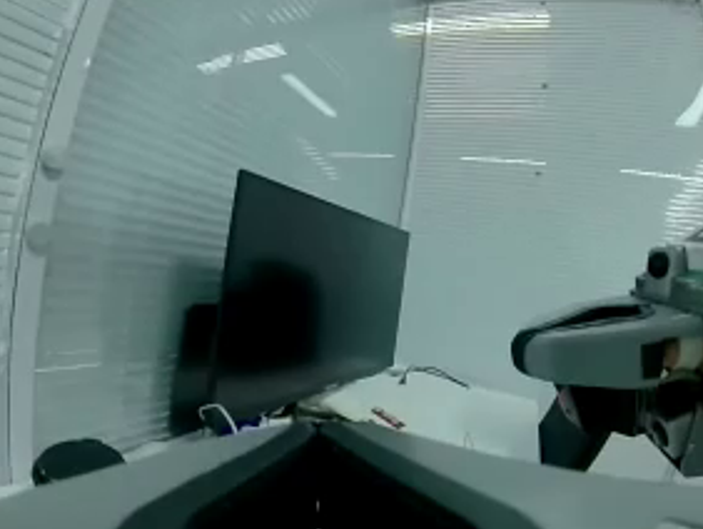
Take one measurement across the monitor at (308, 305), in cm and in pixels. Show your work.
True size: about 37.4 cm
Edges: (296, 401), (323, 200)
Size in the image = sqrt((323 - 296)^2 + (401 - 200)^2) = 203 px
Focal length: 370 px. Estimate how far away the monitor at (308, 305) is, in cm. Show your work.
Depth = focal length * true size / size in the image = 370 * 37.4 / 203 = 68.2 cm
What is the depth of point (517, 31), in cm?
137.6
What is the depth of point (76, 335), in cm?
47.1
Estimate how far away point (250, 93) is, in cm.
71.6
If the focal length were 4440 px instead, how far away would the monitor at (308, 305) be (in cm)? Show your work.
Depth = focal length * true size / size in the image = 4440 * 37.4 / 203 = 818.0 cm
